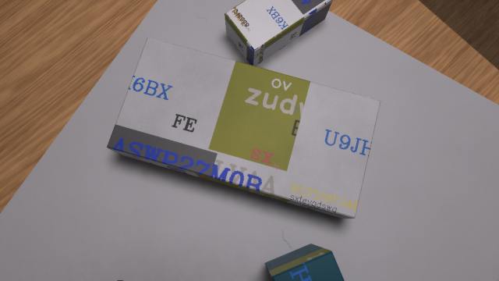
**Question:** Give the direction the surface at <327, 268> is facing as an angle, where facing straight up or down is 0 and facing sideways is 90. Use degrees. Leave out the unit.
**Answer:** 0

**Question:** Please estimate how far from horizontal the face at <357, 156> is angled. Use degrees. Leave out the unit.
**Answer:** 0

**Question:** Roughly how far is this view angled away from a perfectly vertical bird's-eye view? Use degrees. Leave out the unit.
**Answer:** 12

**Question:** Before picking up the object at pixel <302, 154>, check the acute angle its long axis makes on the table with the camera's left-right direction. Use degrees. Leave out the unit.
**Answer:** 16

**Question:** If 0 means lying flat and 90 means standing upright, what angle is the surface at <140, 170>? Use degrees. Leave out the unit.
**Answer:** 0

